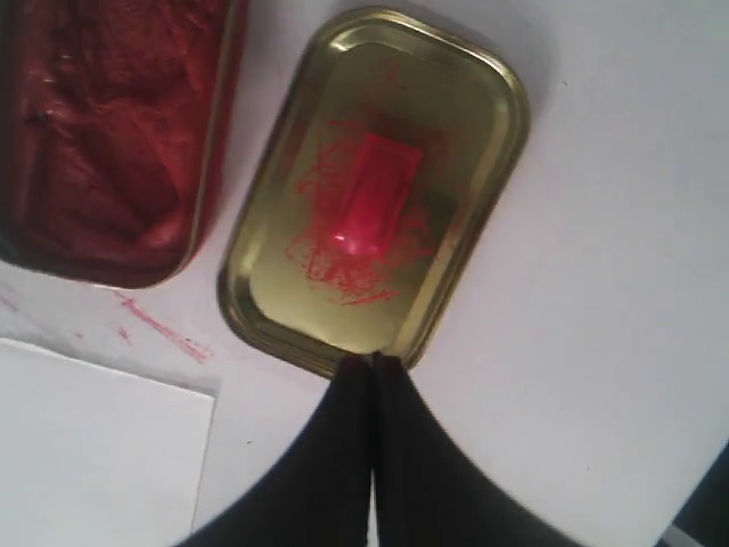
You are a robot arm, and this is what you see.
Tell me whether the white paper located at (103, 456) is left or right of the end effector. Tell me briefly.
Answer: Confirmed: left.
Measure how far the gold tray located at (385, 79) is from the gripper's fingertips. Tell me briefly.
Answer: 12.6 cm away.
To aim straight at the white paper located at (103, 456), how far up or down in the gripper's own frame should the gripper travel? Tell me briefly.
Answer: Around 9.5 cm down, I think.
Could you estimate how far the white paper located at (103, 456) is from the camera? Tell me briefly.
Answer: Roughly 24.0 cm from the viewpoint.
